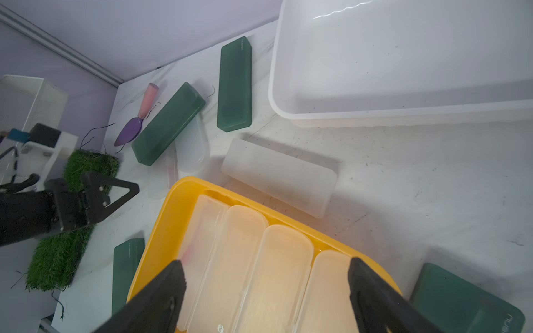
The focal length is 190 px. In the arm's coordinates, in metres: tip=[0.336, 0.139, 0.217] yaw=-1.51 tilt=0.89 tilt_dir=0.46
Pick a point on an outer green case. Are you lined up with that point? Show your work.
Outer green case: at (467, 299)
Spot straight below the gripper: (320, 247)
Error right in the picture ≈ 0.134 m
Error up in the picture ≈ -0.038 m
Picture right, in the arm's axes = (cos(yaw), sin(yaw)) = (cos(-1.51), sin(-1.51)) = (0.061, -0.998)
Picture up, in the arm's axes = (-sin(yaw), cos(yaw)) = (0.998, 0.061)
Move = error right × picture right + error up × picture up = 0.134 × (0.061, -0.998) + (-0.038) × (0.998, 0.061) = (-0.030, -0.136) m
Goal = tip + move = (0.336, 0.139) + (-0.030, -0.136) = (0.306, 0.003) m
Distance to move = √((-0.030)² + (-0.136)²) = 0.139 m
Lined up (within 0.02 m)? 0.139 ≥ 0.02, so no
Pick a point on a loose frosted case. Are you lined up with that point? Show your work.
Loose frosted case: at (279, 175)
Spot straight below the gripper: (320, 247)
Error right in the picture ≈ -0.054 m
Error up in the picture ≈ 0.096 m
Picture right, in the arm's axes = (cos(yaw), sin(yaw)) = (cos(-1.51), sin(-1.51)) = (0.061, -0.998)
Picture up, in the arm's axes = (-sin(yaw), cos(yaw)) = (0.998, 0.061)
Move = error right × picture right + error up × picture up = -0.054 × (0.061, -0.998) + 0.096 × (0.998, 0.061) = (0.093, 0.060) m
Goal = tip + move = (0.336, 0.139) + (0.093, 0.060) = (0.429, 0.199) m
Distance to move = √(0.093² + 0.060²) = 0.111 m
Lined up (within 0.02 m)? 0.111 ≥ 0.02, so no
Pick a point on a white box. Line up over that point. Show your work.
White box: at (374, 72)
Spot straight below the gripper: (320, 247)
Error right in the picture ≈ 0.101 m
Error up in the picture ≈ 0.240 m
Picture right, in the arm's axes = (cos(yaw), sin(yaw)) = (cos(-1.51), sin(-1.51)) = (0.061, -0.998)
Picture up, in the arm's axes = (-sin(yaw), cos(yaw)) = (0.998, 0.061)
Move = error right × picture right + error up × picture up = 0.101 × (0.061, -0.998) + 0.240 × (0.998, 0.061) = (0.246, -0.086) m
Goal = tip + move = (0.336, 0.139) + (0.246, -0.086) = (0.582, 0.053) m
Distance to move = √(0.246² + (-0.086)²) = 0.261 m
Lined up to begin with (within 0.02 m)? 0.261 ≥ 0.02, so no
